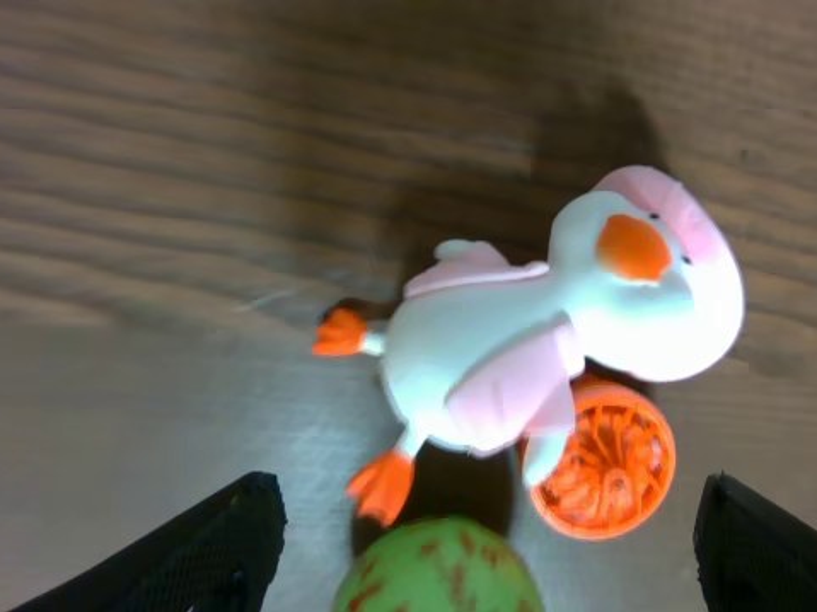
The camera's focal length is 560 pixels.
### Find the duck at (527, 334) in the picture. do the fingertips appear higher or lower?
Lower.

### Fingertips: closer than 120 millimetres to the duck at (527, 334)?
Yes.

